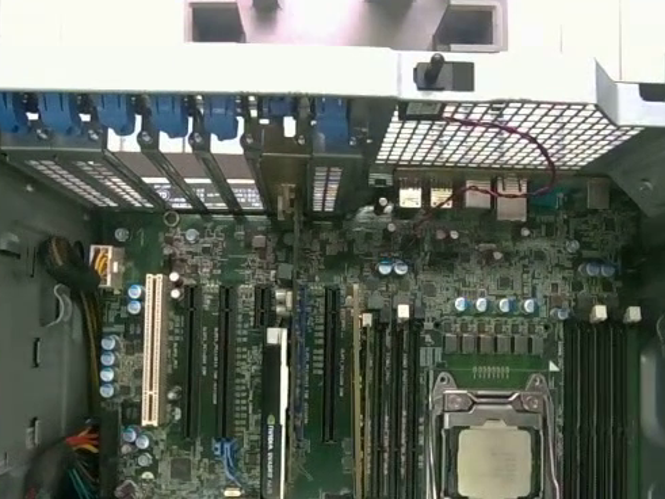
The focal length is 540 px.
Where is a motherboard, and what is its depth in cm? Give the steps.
Position in the image: (430, 361)
Edge pixels: (103, 403), (635, 389)
Span in pixels = √((635 - 103)² + (403 - 389)²) = 532 px
True span ≈ 31.5 cm
Depth = focal length × true span / span in pixels = 540 × 31.5 / 532 = 32.0 cm
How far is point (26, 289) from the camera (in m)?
0.246
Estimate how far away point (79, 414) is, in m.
0.299
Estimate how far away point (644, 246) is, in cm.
31.8
